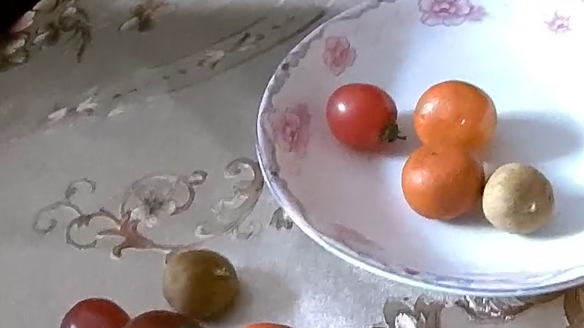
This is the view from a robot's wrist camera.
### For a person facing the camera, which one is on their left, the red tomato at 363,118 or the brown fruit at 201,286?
the red tomato

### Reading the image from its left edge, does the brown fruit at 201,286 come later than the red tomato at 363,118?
no

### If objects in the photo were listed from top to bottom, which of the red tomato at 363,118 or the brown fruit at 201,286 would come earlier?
the red tomato

